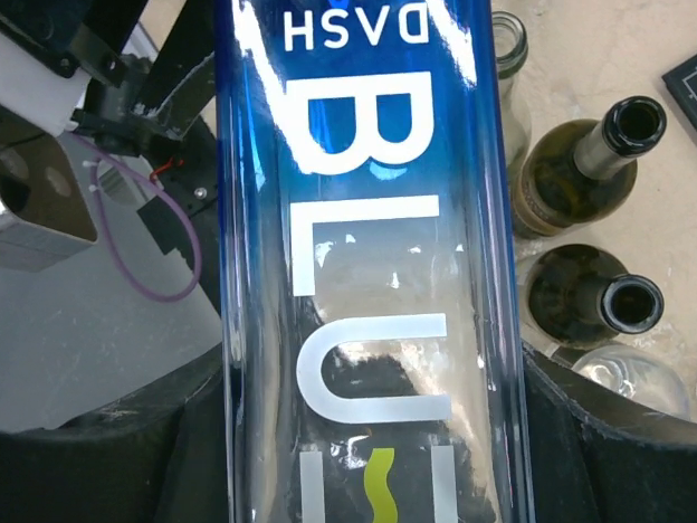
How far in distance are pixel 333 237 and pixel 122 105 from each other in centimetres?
45.0

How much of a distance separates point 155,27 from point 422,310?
2.145 feet

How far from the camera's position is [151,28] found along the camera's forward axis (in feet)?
2.037

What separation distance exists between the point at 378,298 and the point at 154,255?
555 millimetres

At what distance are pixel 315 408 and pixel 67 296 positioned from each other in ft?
2.058

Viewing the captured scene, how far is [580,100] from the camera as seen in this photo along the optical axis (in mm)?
505

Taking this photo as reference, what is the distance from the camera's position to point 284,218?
3.92 inches

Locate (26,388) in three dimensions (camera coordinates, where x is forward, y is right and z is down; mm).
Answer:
(629, -401, 159)

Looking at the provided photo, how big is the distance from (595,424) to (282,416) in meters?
0.061

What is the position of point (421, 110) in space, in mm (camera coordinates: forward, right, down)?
(99, 15, -31)

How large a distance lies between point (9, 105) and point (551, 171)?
300 mm

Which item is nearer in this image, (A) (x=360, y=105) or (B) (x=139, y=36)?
(A) (x=360, y=105)

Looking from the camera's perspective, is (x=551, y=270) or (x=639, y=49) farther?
(x=639, y=49)

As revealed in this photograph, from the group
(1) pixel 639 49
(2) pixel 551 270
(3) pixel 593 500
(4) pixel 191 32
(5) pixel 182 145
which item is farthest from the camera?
(5) pixel 182 145

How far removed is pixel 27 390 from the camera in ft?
2.062

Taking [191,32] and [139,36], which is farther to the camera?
[139,36]

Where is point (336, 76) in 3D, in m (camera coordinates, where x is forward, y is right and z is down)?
(0.101, -0.002, -0.038)

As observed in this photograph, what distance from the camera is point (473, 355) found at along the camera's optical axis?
94 mm

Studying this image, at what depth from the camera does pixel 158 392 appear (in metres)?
0.098

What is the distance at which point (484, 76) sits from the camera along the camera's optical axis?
0.099 metres

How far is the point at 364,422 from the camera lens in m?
0.094

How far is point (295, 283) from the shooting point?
9.8cm

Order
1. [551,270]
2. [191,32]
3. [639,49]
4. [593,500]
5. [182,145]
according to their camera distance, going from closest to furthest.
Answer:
1. [593,500]
2. [191,32]
3. [551,270]
4. [639,49]
5. [182,145]
